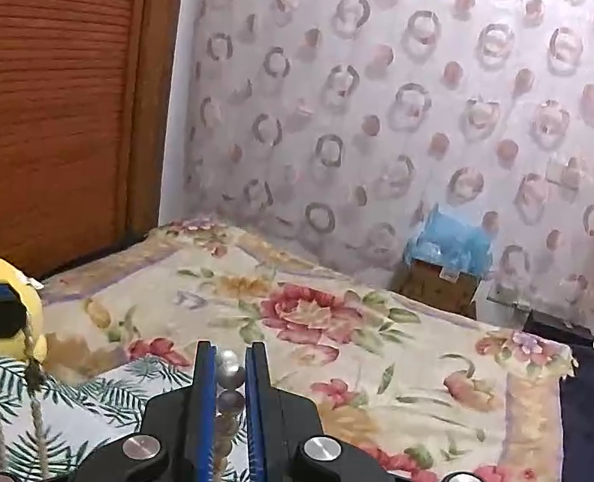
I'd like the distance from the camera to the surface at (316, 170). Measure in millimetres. Approx. 2149 millimetres.
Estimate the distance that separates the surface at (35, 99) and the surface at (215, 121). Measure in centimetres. Approx. 134.6 centimetres.
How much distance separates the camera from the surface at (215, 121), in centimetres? Approx. 224.7 centimetres.
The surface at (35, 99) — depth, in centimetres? Approx. 94.5 centimetres.
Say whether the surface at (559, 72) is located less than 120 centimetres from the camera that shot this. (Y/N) N.
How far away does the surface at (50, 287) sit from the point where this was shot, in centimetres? Approx. 95.8 centimetres.
